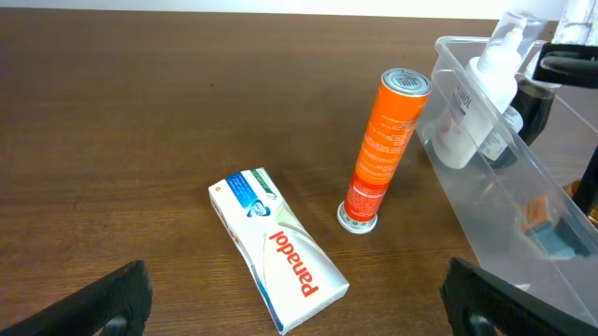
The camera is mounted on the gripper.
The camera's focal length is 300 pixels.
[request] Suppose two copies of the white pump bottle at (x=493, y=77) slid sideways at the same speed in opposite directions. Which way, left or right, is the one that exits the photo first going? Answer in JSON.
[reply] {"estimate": "right"}
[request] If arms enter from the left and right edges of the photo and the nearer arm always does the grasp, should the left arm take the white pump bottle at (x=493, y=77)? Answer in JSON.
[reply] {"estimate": "no"}
